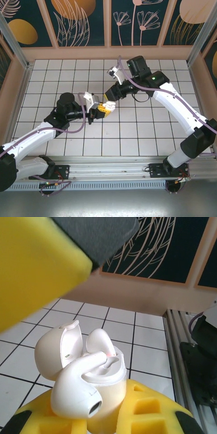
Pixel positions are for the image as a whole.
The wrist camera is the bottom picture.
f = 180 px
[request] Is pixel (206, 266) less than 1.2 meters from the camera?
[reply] Yes.
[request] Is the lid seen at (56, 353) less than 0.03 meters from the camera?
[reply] No.
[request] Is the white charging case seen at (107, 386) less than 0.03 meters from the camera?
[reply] No.
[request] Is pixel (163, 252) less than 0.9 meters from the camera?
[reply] Yes.
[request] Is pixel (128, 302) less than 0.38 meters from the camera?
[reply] No.
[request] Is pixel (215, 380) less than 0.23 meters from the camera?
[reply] No.
